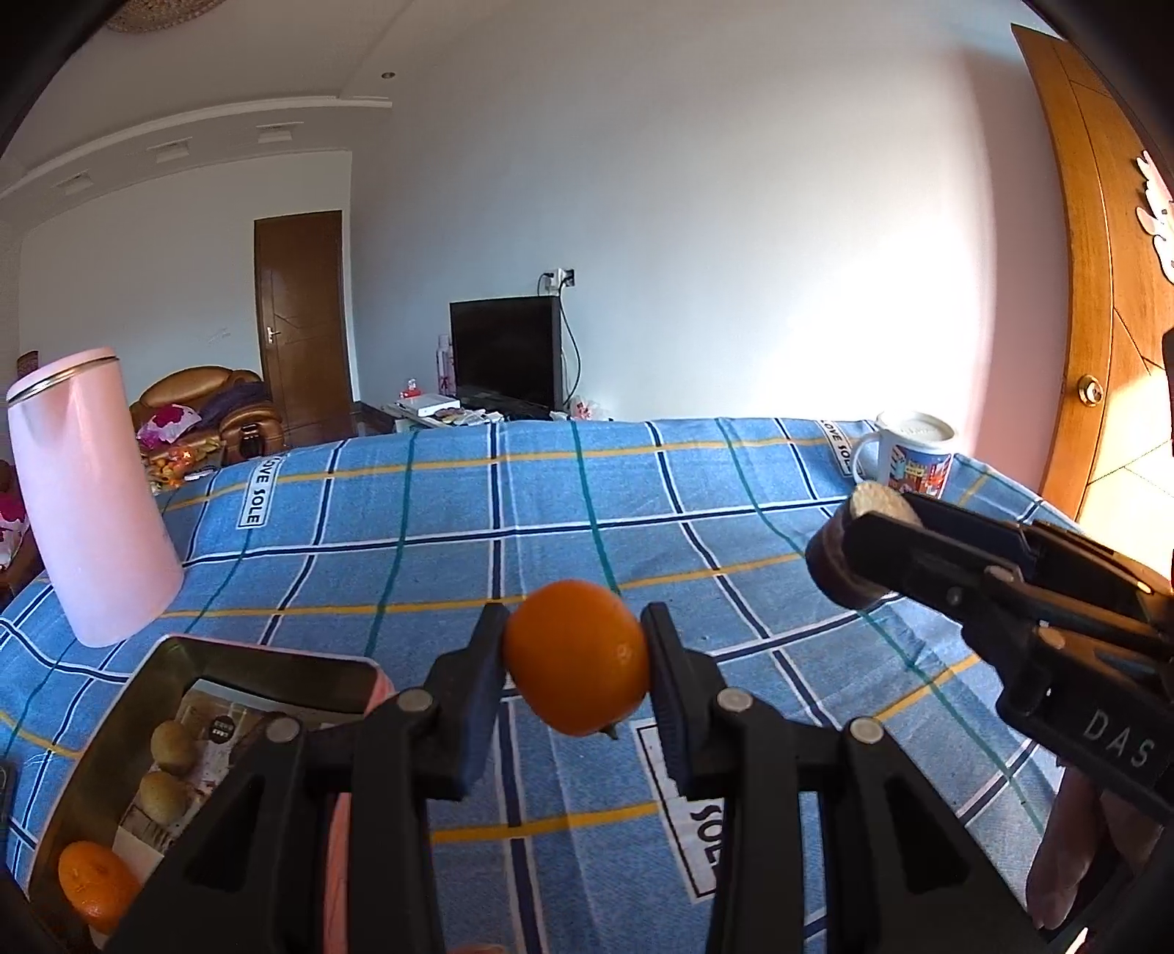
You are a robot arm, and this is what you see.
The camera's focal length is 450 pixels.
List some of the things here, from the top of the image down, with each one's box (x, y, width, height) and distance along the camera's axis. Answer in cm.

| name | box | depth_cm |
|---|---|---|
| brown wooden door | [255, 211, 97, 235] | 312.7 |
| black television | [450, 296, 115, 120] | 175.9 |
| brown leather sofa | [130, 366, 155, 99] | 250.1 |
| white printed mug | [850, 411, 106, 87] | 33.7 |

